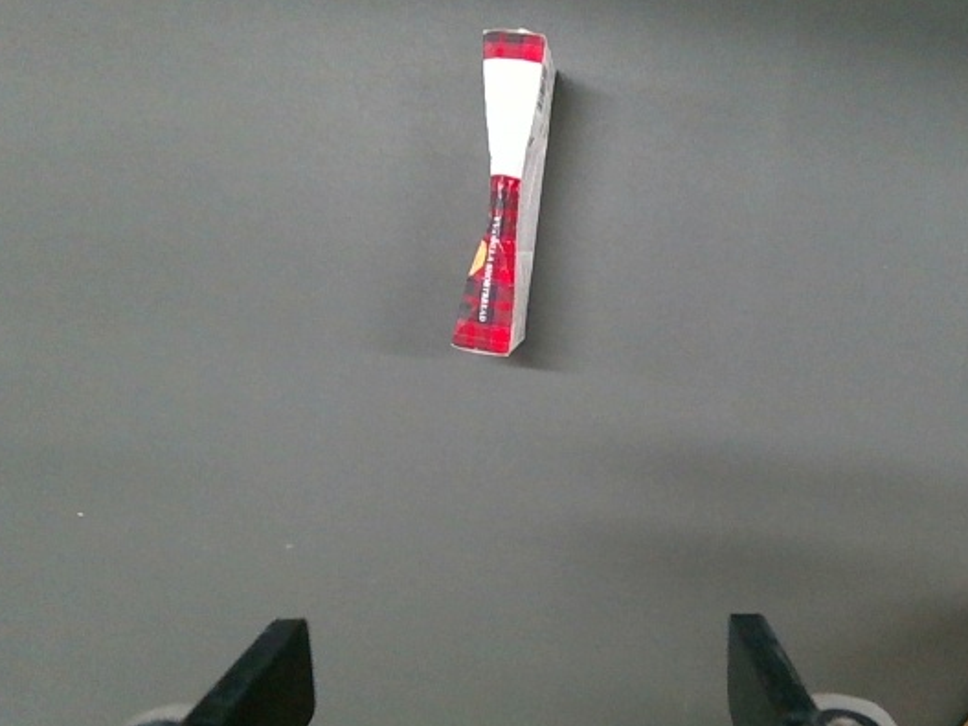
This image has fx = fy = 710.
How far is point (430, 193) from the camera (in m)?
0.573
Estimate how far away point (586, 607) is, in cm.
62.7
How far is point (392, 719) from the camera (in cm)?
66.3
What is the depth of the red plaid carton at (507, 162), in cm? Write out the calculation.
Real size ~ 21.0 cm
Opposite edges: (488, 354), (521, 30)
Apparent size = sqrt((521 - 488)**2 + (354 - 30)**2) = 326 px
Distance from the camera = focal length * real size / apparent size = 710 * 21.0 / 326 = 45.7 cm
